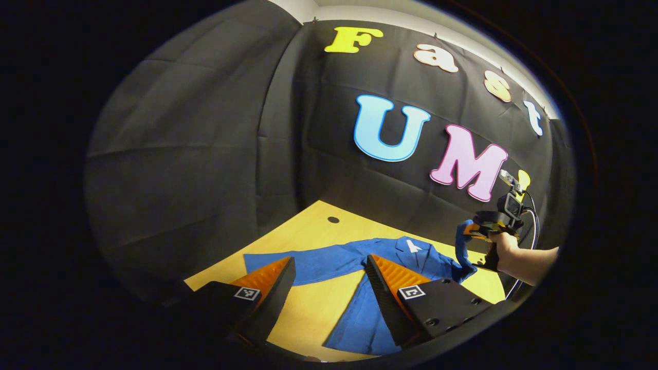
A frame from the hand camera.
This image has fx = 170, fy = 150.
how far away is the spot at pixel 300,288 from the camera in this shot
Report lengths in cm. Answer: The depth is 31.5 cm.
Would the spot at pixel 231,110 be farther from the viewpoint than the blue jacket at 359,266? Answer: Yes.
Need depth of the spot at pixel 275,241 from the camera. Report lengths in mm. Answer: The spot at pixel 275,241 sits about 454 mm away.
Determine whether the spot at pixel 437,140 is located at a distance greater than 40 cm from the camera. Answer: Yes.
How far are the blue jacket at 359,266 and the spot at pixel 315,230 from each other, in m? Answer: Somewhere around 0.215 m.
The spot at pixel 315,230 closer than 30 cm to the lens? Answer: No.
